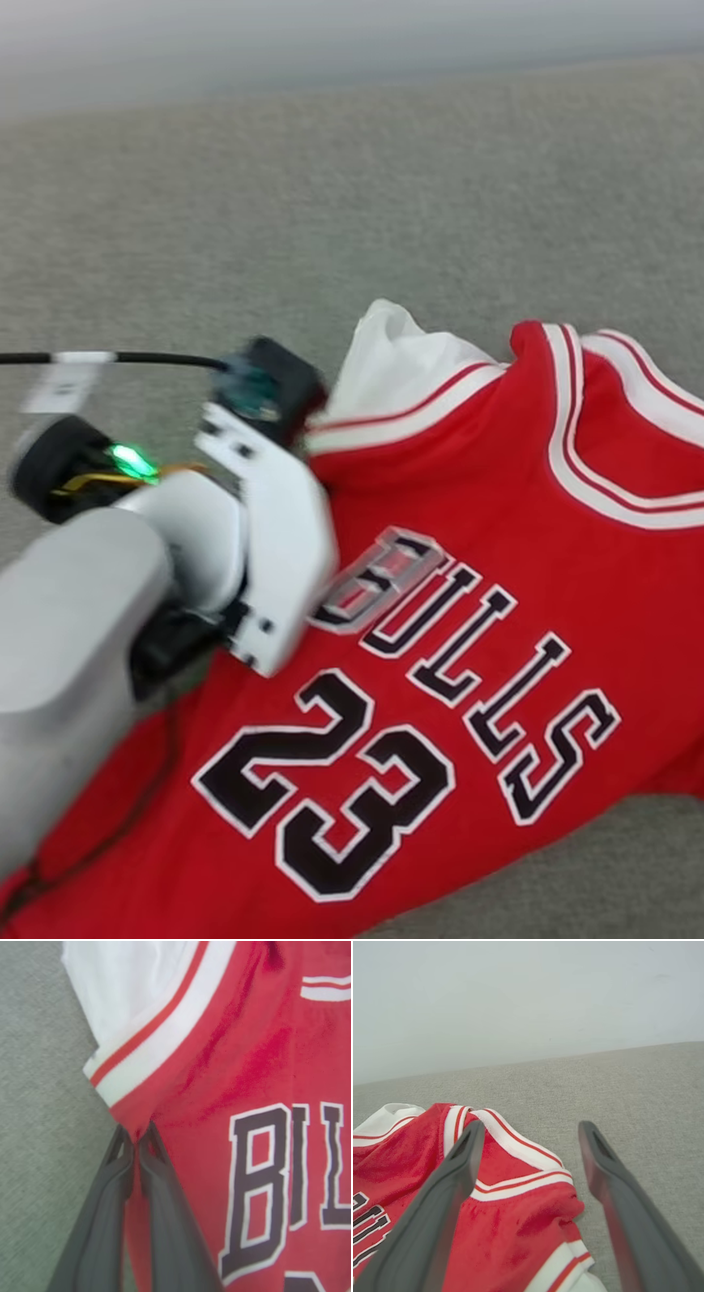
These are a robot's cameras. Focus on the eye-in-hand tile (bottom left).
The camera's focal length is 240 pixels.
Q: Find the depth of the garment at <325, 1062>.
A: approximately 13.7 cm
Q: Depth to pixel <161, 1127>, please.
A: approximately 11.1 cm
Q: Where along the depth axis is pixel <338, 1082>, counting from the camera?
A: approximately 13.6 cm
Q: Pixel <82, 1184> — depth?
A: approximately 10.6 cm
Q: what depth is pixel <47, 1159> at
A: approximately 10.6 cm
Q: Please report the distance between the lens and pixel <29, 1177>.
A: approximately 10.3 cm
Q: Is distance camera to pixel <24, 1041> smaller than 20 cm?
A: yes
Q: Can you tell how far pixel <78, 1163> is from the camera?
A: approximately 10.8 cm
